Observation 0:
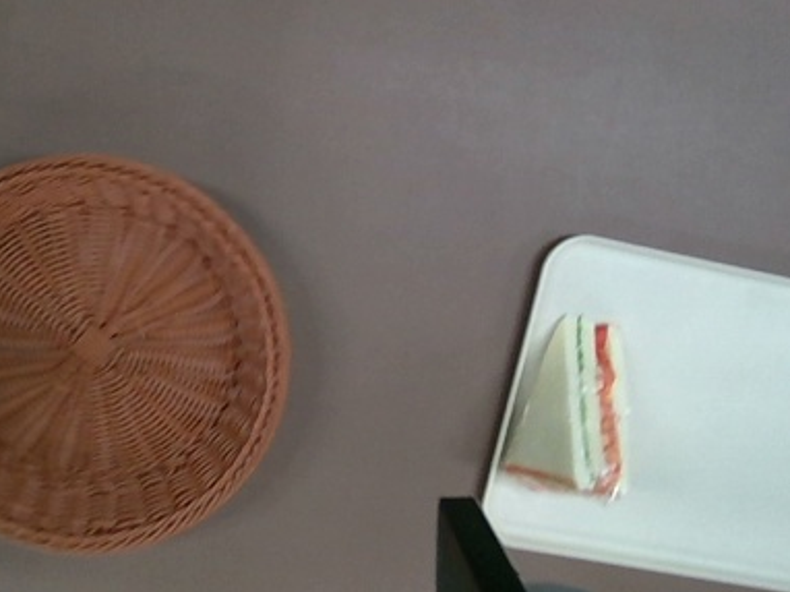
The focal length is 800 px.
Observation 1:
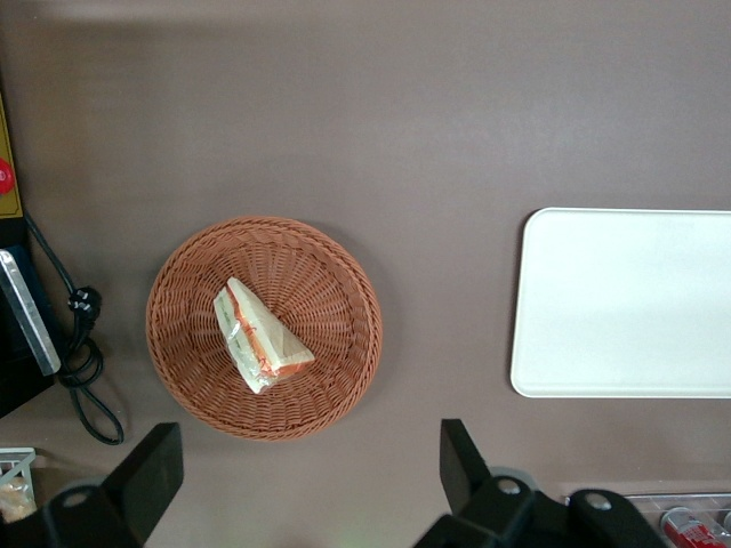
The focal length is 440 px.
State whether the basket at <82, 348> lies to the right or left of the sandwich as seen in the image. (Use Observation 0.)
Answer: left
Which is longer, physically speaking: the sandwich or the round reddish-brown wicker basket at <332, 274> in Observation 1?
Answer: round reddish-brown wicker basket
